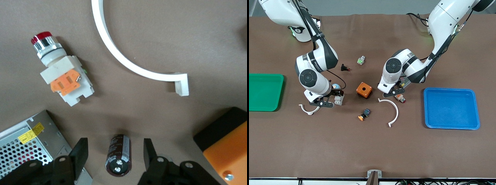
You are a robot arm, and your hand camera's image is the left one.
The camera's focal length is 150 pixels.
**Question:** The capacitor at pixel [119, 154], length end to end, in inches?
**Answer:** The true length of the capacitor at pixel [119, 154], not its pixel size, is 2.0 in.

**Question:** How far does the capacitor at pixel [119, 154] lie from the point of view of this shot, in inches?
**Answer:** Relative to the camera, the capacitor at pixel [119, 154] sits at a depth of 6.5 in.

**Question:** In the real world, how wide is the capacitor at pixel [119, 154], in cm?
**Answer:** The breadth of the capacitor at pixel [119, 154] is about 2.8 cm.

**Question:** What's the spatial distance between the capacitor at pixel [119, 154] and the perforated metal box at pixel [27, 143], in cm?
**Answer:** The 3D distance between the capacitor at pixel [119, 154] and the perforated metal box at pixel [27, 143] comes to 10.5 cm.

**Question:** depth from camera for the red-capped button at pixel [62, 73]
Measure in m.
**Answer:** From where the picture was taken, the red-capped button at pixel [62, 73] is about 0.157 m away.

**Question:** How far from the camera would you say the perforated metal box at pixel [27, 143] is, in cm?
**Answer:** The estimated depth of the perforated metal box at pixel [27, 143] from the camera is 16.9 cm.

